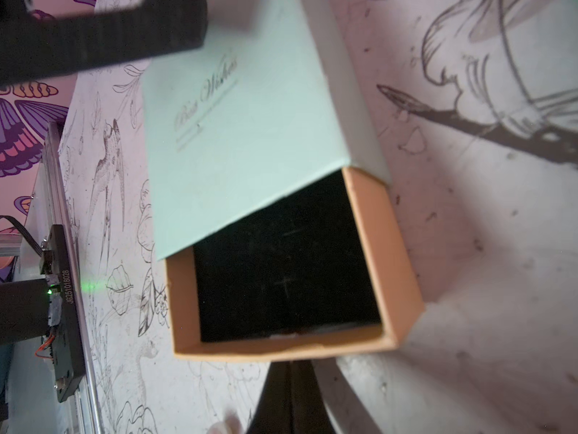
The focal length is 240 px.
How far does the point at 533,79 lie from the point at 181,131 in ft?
0.370

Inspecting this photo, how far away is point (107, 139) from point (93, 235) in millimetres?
99

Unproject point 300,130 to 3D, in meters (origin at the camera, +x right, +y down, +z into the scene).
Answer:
(0.003, -0.021, 0.064)

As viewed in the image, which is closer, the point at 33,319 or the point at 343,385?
the point at 343,385

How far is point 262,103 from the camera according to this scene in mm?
71

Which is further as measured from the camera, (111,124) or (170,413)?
(111,124)

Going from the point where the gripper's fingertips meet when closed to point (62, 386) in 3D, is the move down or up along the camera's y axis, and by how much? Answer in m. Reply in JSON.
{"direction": "down", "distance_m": 0.121}

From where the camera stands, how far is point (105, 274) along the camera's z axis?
0.790 ft

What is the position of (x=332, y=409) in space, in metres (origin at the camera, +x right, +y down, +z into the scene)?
(0.016, 0.067, 0.092)

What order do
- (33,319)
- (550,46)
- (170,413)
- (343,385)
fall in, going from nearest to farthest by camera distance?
(550,46) → (343,385) → (170,413) → (33,319)

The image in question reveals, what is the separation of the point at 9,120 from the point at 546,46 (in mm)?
653

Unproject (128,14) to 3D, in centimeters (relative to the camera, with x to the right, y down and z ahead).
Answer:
(-3.6, -4.3, 5.5)

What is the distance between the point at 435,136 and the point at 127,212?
234 millimetres

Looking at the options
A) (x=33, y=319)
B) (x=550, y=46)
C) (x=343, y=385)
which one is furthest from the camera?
(x=33, y=319)

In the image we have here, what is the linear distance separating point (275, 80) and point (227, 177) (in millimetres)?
32

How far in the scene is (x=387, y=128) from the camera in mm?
83

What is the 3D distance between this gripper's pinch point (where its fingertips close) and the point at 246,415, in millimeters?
50

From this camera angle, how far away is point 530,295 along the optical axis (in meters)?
0.061

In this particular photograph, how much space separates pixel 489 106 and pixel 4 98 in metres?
0.624

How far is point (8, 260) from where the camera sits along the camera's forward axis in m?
0.561

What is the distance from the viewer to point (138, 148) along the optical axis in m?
0.206

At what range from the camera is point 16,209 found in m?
0.517

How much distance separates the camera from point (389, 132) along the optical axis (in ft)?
0.271

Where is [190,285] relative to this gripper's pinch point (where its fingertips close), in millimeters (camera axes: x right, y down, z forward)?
(-45, -21, 14)

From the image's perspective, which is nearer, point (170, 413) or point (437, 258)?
point (437, 258)

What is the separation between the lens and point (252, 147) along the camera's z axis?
0.243ft

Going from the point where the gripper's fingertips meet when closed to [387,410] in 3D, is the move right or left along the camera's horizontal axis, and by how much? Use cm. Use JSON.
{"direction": "right", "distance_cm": 3.1}
